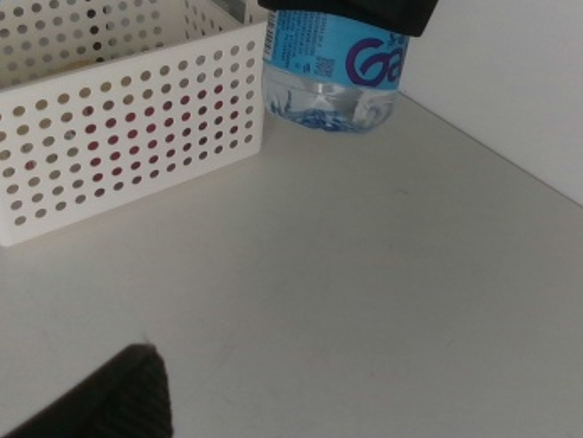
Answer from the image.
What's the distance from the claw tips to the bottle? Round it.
The straight-line distance between the gripper tips and the bottle is 23 cm.
